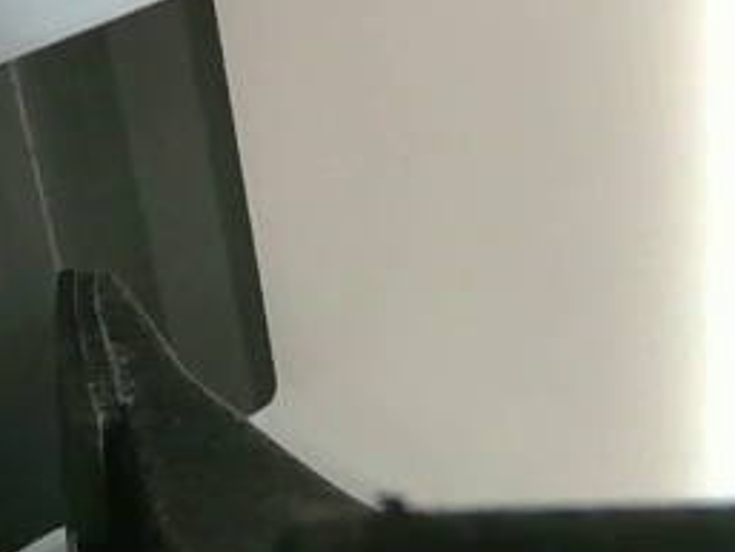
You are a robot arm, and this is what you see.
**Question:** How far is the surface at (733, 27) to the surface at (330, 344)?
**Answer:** The distance is about 7.8 centimetres.

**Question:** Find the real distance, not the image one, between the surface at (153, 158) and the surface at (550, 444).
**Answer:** 6.3 centimetres

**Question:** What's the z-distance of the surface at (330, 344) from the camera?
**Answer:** Roughly 18.2 centimetres.

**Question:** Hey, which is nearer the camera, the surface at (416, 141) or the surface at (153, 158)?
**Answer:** The surface at (416, 141), by the look of it.

